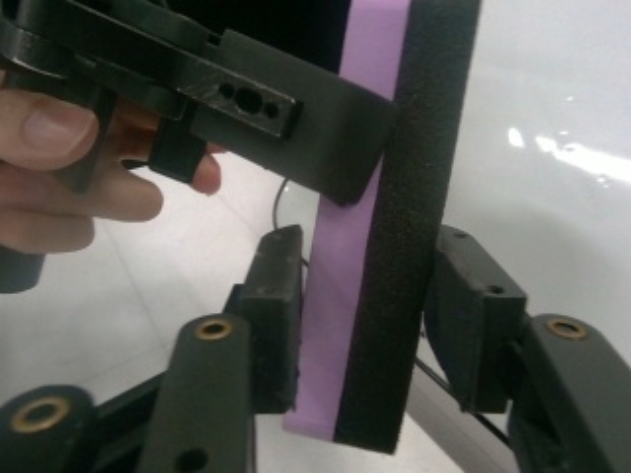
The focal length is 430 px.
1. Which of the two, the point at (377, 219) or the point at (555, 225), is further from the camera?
point at (555, 225)
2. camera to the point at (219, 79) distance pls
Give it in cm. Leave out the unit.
8.4
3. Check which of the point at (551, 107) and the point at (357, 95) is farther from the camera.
point at (551, 107)
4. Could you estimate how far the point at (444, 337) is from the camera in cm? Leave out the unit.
8.4
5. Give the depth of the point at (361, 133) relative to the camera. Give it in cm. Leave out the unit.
8.7
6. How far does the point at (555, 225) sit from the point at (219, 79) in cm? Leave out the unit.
13.8
